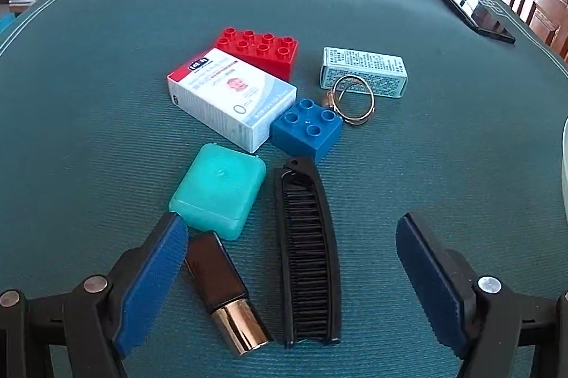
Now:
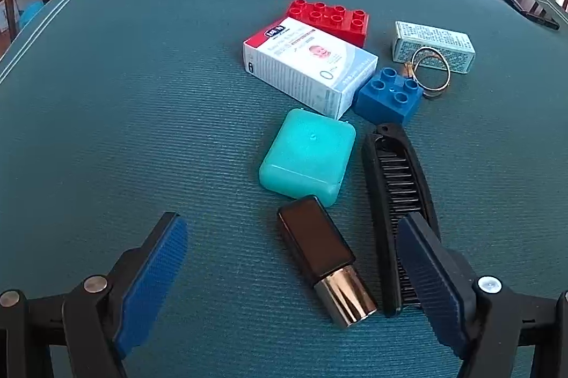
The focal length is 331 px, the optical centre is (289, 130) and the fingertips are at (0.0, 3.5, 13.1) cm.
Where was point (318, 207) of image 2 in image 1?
[216, 243]
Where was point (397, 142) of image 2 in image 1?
[306, 177]
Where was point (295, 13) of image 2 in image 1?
[222, 43]
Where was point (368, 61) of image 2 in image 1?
[285, 93]
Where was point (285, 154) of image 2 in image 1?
[192, 189]
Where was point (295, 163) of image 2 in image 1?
[201, 198]
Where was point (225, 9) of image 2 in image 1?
[164, 38]
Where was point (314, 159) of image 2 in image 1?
[219, 195]
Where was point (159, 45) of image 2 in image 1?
[98, 75]
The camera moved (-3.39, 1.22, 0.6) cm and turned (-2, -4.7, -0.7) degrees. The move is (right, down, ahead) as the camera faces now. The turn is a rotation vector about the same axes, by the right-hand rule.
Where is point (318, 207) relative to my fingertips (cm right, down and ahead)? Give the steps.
Match in image 1: (216, 243)
Lens distortion: small
Without the rotation = (216, 243) rotated by (2, 4.7, 0.7) degrees = (243, 228)
Shift in x = 243 − 318 = -75 px
Pixels from centre = 243 − 289 = -46 px
Depth = (focal length × move right − pixels from centre × move ahead) ÷ shift = (331 × (-3.39) − (-46) × 0.6) ÷ (-75) = (-1122.09 − (-27.6)) ÷ (-75) = -1094.49 ÷ (-75) = 14.6 cm
Right of the camera = (x − centre x) × depth ÷ focal length = (318 − 289) × 14.6 ÷ 331 = 1.3 cm
Down from the camera = (y − centre y) × depth ÷ focal length = (207 − 130) × 14.6 ÷ 331 = 3.4 cm
From the fingertips = (right, down, depth) − fingertips = (1.3, 3.4, 14.6) − (0.0, 3.5, 13.1) = (1.3, -0.1, 1.5) cm
Would the fingertips close on that exact spot? maybe
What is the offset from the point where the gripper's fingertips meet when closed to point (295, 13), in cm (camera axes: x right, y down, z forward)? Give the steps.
Match in image 1: (222, 43)
Lens distortion: small
Without the rotation = (222, 43) rotated by (2, 4.7, 0.7) degrees = (250, 31)
Shift in x = 250 − 295 = -45 px
Pixels from centre = 250 − 289 = -39 px
Depth = (focal length × move right − pixels from centre × move ahead) ÷ shift = (331 × (-3.39) − (-39) × 0.6) ÷ (-45) = (-1122.09 − (-23.4)) ÷ (-45) = -1098.69 ÷ (-45) = 24.4 cm
Right of the camera ≈ 0.4 cm
Down from the camera ≈ -9.1 cm
From the fingertips = (right, down, depth) − fingertips = (0.4, -9.1, 24.4) − (0.0, 3.5, 13.1) = (0.4, -12.6, 11.3) cm
Would the fingertips close on that exact spot? no
